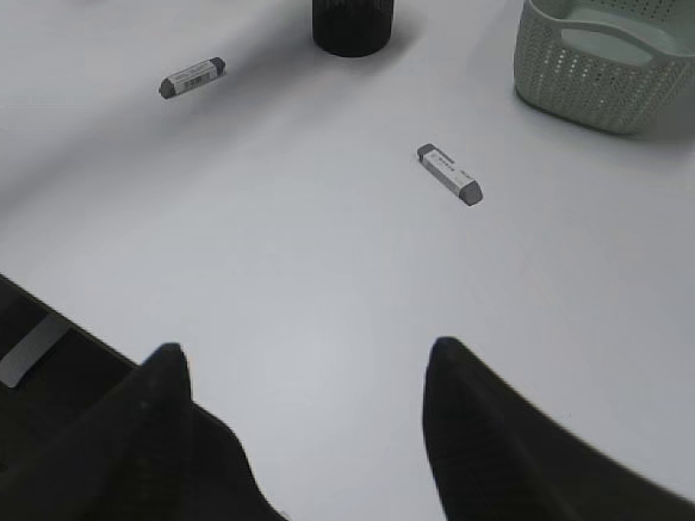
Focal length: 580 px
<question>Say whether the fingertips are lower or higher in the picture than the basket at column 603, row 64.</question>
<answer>The fingertips are lower in the picture.</answer>
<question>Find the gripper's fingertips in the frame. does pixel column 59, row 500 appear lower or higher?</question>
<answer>In the frame, pixel column 59, row 500 appears lower than the gripper's fingertips.</answer>
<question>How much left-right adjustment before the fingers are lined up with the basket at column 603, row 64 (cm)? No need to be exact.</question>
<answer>23 centimeters right, more or less.</answer>
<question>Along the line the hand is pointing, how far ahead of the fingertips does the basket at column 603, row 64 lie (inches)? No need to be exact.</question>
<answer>That'd be 14 inches.</answer>
